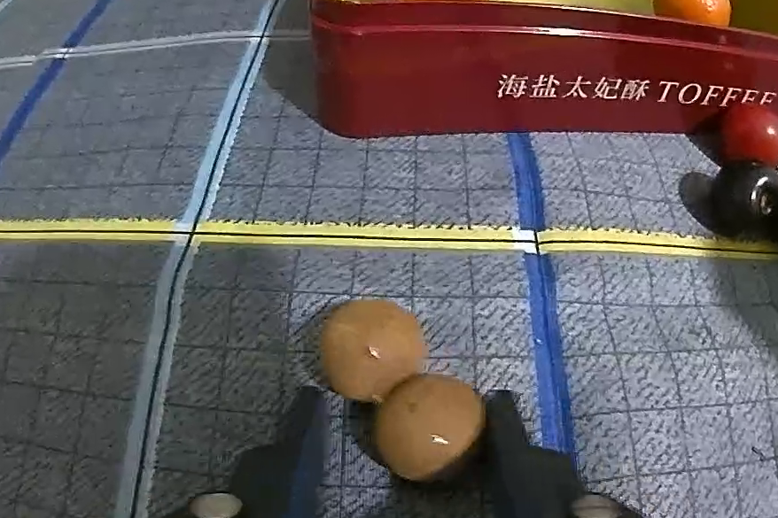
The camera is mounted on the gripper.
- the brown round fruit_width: 2.5 centimeters
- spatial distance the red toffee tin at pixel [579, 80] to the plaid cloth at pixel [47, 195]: 19.3 centimeters
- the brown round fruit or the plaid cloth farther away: The plaid cloth
